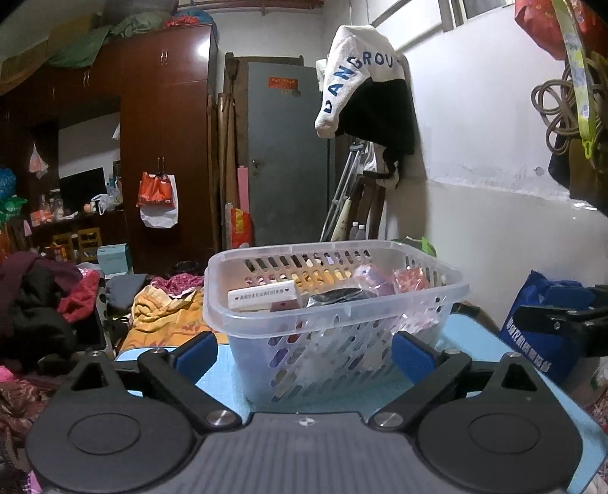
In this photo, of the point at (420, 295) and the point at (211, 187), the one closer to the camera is the point at (420, 295).
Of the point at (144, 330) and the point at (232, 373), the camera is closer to the point at (232, 373).
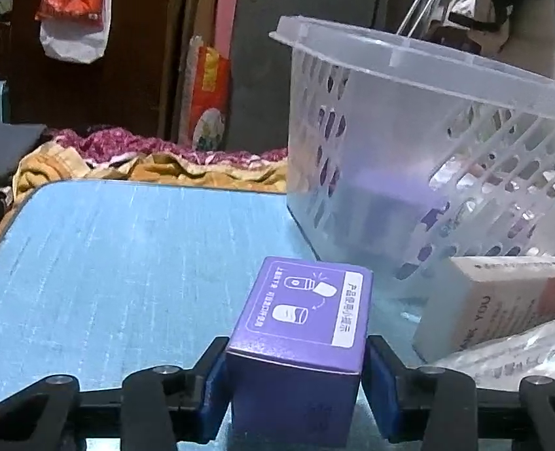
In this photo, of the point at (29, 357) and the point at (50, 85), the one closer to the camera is the point at (29, 357).
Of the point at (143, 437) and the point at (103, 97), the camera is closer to the point at (143, 437).
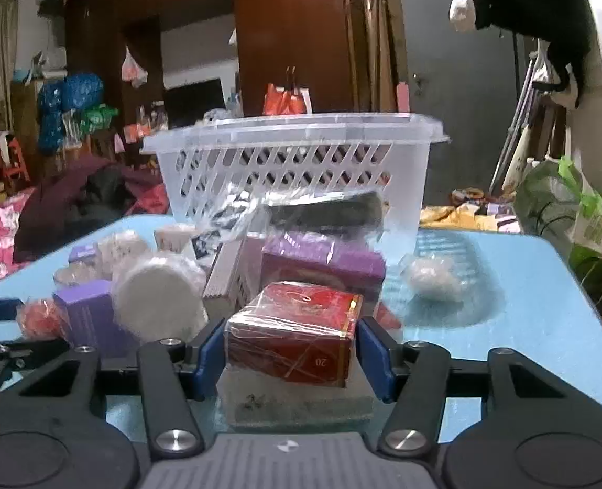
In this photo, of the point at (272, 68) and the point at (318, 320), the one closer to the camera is the point at (318, 320).
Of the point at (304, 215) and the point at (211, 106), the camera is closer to the point at (304, 215).
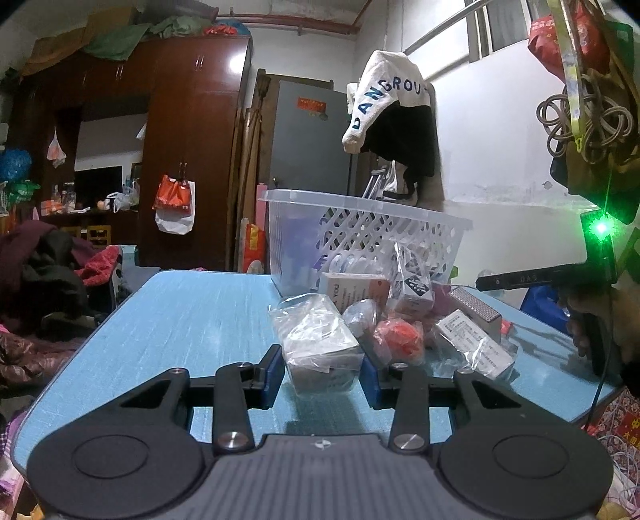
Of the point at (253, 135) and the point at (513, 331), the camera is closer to the point at (513, 331).
